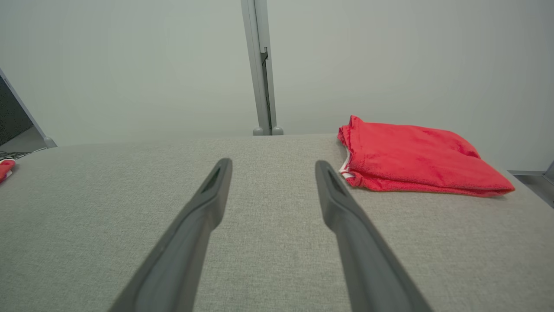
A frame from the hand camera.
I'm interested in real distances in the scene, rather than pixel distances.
1. how far is it pixel 100,101 to pixel 98,290
Roughly is fine. Don't use digits.
Seventy-nine centimetres.
2. Estimate the camera's range to pixel 449,204. Roughly is fine. Don't use digits.
Twenty-five centimetres.
3. How far is pixel 100,101 from me, looking through this camera? Roughly is fine. Don't use digits.
Seventy-five centimetres.
4. Please report how much more distance separates the camera from pixel 98,290 than from pixel 377,241. Roughly is fine. Don't use digits.
Fourteen centimetres.
5. please estimate depth for pixel 277,91
Roughly is fine. Don't use digits.
Sixty-seven centimetres.
6. For the log: distance between pixel 277,91 and pixel 239,46? Roughly is fine. Don't use digits.
Seventeen centimetres.
7. Guess how far pixel 190,208 is from the lens. Roughly is fine. Don't use digits.
Eight centimetres.
